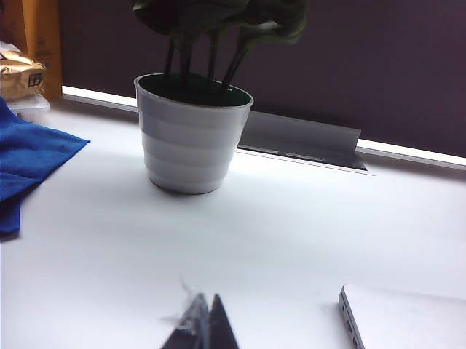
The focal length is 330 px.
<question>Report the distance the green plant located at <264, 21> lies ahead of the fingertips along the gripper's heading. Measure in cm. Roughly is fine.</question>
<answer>30 cm from the fingertips.</answer>
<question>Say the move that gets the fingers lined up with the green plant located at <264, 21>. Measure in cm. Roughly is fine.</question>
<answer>That's 3 cm right and 5 cm up.</answer>
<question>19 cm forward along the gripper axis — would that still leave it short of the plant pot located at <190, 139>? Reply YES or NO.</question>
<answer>YES.</answer>
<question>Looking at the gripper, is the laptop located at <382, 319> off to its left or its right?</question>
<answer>Right, as far as I can tell.</answer>
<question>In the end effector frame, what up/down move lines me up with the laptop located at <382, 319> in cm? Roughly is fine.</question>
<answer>About 17 cm down.</answer>
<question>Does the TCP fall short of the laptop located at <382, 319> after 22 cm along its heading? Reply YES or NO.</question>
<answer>NO.</answer>
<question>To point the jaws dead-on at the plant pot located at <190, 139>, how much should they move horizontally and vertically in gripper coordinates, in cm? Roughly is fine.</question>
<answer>You'd move 5 cm left and 7 cm down.</answer>
